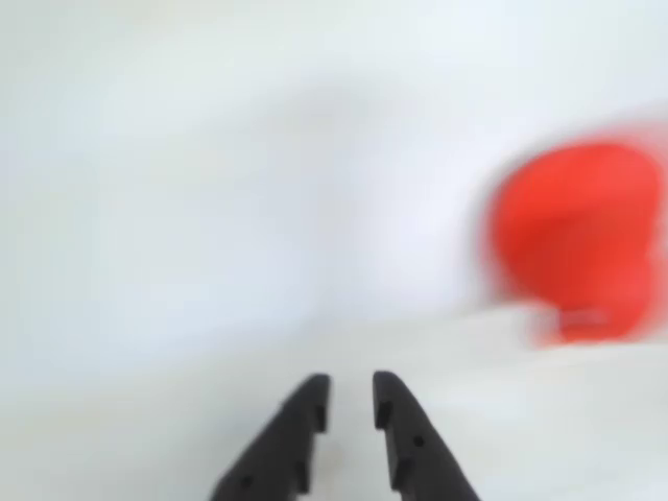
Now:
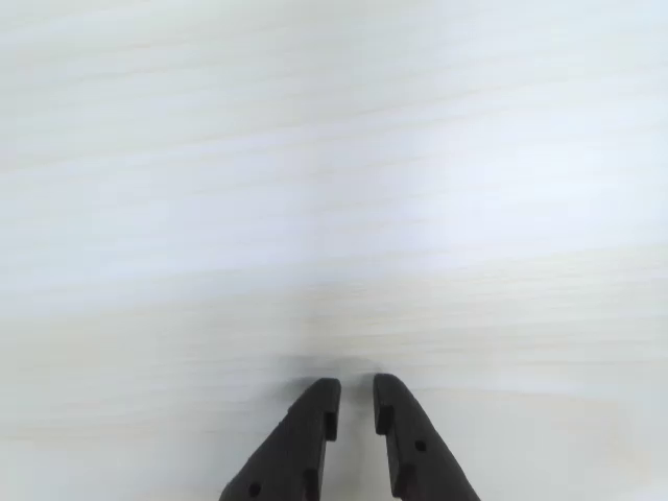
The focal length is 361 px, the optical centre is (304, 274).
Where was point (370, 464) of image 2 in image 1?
out of view
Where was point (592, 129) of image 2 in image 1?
[452, 259]
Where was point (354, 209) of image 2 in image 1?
[296, 326]
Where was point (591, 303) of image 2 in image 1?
[473, 382]
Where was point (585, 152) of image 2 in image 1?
[450, 275]
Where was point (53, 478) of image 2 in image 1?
out of view
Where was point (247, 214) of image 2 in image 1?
[218, 336]
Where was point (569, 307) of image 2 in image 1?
[458, 387]
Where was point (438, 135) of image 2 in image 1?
[350, 270]
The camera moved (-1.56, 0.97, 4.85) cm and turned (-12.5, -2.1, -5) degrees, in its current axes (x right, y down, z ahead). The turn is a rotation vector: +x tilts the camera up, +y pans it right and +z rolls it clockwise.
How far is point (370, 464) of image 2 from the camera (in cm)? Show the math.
Match in image 1: out of view, so can't triangulate
Depth by eye ≈ 12.8 cm
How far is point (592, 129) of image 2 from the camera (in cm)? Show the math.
Match in image 1: (452, 259)
Lens distortion: small
With the camera's turn undone = (452, 259) rotated by (12.5, 2.1, 5) degrees = (477, 192)
Parallax in x = 477 − 592 = -115 px
Pixels from centre = 477 − 304 = 173 px
Depth = (focal length × move right − pixels from centre × move ahead) / parallax = (361 × (-1.56) − 173 × 4.85) / (-115) = (-563.16 − 839.05) / (-115) = -1402.21 / (-115) = 12.2 cm
